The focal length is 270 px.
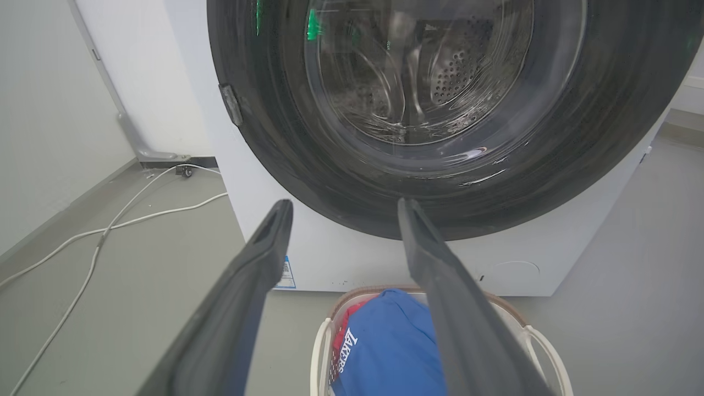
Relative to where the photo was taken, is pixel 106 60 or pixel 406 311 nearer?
pixel 406 311

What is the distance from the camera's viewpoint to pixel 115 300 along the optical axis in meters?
0.618

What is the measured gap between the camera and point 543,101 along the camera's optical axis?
326mm

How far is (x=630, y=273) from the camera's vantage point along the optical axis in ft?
1.976

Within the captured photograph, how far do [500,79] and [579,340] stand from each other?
1.689 feet

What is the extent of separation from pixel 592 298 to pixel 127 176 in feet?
4.943

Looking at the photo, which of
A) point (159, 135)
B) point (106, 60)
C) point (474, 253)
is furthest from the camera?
point (159, 135)

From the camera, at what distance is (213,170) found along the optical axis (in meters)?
1.084

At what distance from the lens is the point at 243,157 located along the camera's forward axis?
390mm

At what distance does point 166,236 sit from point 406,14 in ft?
2.778

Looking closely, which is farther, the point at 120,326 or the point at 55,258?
the point at 55,258

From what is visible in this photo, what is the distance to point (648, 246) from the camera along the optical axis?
0.658 meters

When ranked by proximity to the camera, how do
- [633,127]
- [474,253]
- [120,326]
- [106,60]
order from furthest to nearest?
[106,60] → [120,326] → [474,253] → [633,127]

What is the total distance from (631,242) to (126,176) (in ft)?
5.463

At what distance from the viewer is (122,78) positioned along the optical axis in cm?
91.1

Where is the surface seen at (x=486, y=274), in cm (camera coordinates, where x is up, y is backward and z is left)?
(-15.9, -50.6, -25.9)

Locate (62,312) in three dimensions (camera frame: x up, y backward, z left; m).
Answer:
(-0.285, -0.595, 0.668)

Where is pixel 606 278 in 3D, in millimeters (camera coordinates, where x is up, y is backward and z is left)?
(-204, -597, -593)

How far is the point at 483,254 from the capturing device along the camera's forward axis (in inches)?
18.70

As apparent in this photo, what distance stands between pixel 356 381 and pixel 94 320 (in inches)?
24.37

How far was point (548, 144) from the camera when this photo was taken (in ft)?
1.059

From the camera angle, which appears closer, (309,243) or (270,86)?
(270,86)

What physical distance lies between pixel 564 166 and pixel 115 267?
99.4 centimetres
